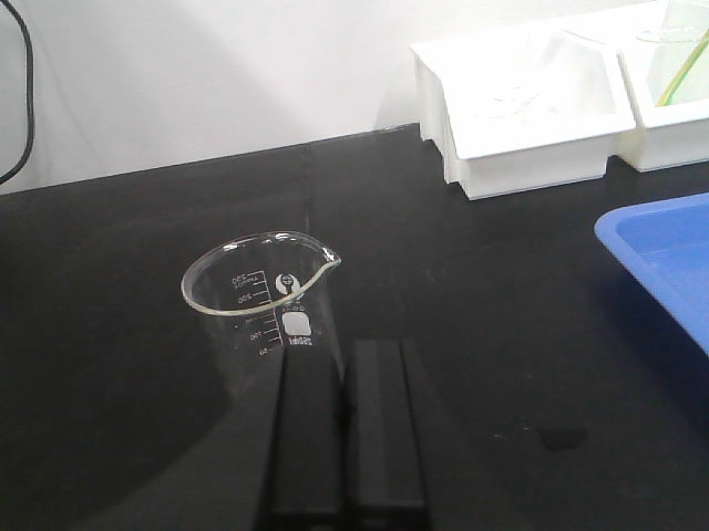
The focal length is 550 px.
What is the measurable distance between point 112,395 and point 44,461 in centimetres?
5.5

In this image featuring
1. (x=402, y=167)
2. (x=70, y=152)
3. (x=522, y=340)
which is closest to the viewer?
(x=522, y=340)

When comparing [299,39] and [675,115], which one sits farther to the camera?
[299,39]

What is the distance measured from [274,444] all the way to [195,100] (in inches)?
28.18

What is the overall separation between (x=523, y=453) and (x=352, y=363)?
0.713ft

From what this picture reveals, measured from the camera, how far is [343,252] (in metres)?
0.480

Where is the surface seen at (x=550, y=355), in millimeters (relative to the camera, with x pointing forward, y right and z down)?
(336, 122, 67)

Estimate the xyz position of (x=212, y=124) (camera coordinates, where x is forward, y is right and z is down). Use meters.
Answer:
(0.749, -0.189, -0.167)

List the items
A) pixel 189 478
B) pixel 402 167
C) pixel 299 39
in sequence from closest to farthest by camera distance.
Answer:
pixel 189 478
pixel 402 167
pixel 299 39

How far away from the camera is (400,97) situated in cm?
74.4

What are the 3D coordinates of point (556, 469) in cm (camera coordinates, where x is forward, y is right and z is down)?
(27.1, 10.1, 11.0)

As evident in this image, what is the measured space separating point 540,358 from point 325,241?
229mm

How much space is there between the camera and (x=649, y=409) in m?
0.293

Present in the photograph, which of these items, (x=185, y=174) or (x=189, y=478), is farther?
(x=185, y=174)

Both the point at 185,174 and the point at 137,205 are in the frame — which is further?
the point at 185,174

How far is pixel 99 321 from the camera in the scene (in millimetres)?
446

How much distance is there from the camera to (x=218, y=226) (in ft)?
1.861

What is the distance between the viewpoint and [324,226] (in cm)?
52.9

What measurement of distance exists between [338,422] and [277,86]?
691mm

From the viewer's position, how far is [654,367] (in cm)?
31.7

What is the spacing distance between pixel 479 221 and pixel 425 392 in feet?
1.348

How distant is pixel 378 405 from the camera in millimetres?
90

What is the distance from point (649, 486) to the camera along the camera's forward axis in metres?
0.256
